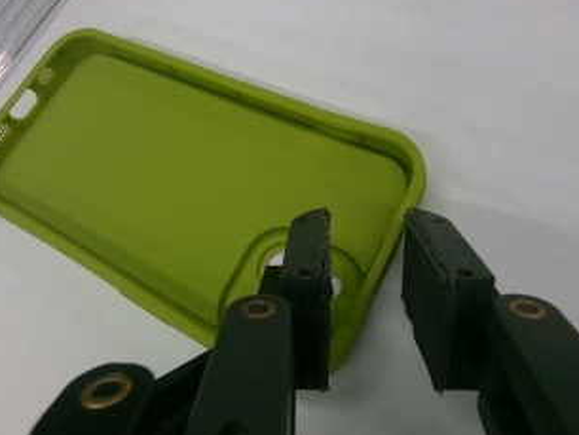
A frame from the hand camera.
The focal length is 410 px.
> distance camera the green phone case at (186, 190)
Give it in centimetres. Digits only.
14.2
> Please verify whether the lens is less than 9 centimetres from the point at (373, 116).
No
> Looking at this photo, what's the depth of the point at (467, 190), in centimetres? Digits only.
11.9
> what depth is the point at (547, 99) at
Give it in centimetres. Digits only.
12.1
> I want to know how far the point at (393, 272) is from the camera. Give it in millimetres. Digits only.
116
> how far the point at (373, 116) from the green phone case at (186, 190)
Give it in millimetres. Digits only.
67
